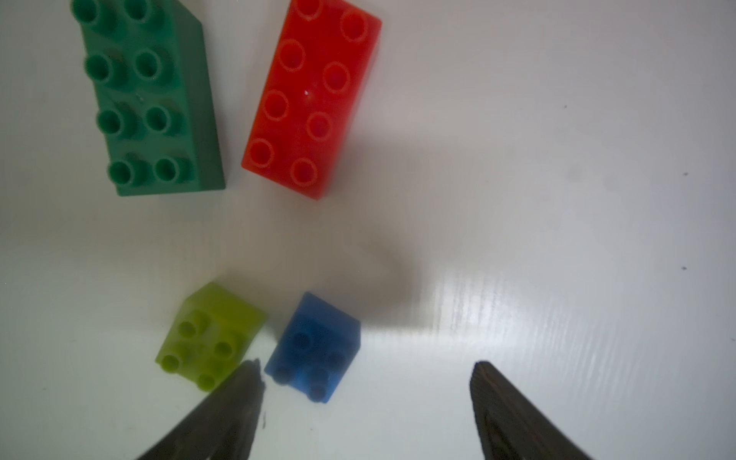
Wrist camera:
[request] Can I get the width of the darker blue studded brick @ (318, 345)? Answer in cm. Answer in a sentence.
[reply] The darker blue studded brick @ (318, 345) measures 3.0 cm across.
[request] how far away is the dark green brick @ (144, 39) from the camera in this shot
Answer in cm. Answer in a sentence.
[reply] The distance from the camera to the dark green brick @ (144, 39) is 9.1 cm.
